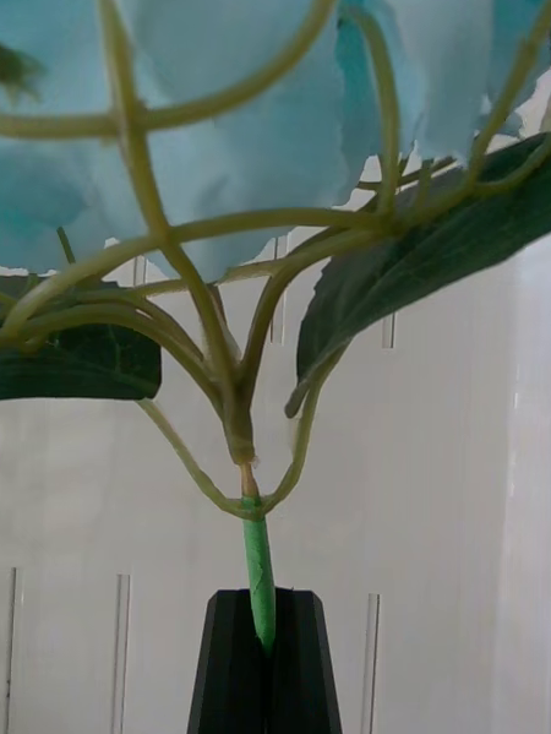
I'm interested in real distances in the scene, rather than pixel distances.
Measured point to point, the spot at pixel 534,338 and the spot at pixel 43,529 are 0.229 m apart.
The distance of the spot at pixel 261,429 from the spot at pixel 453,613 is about 0.113 m.
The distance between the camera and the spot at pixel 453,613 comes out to 0.204 m.
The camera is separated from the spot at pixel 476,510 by 0.205 m.
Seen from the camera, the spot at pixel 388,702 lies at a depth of 0.204 m.
